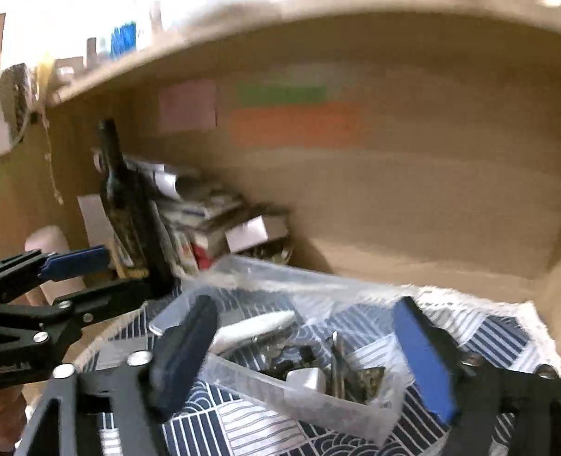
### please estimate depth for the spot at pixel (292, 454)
20.0 centimetres

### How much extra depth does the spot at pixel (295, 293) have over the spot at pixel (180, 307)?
9.0 centimetres

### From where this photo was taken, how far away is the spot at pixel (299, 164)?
41.4 centimetres

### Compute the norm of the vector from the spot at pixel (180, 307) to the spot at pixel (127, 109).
44.3 centimetres

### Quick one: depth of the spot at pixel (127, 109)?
50.2 centimetres

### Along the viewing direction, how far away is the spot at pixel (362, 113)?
34.1 centimetres

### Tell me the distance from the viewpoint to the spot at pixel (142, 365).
7.0 centimetres

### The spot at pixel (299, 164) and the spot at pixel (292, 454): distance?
36.9 centimetres

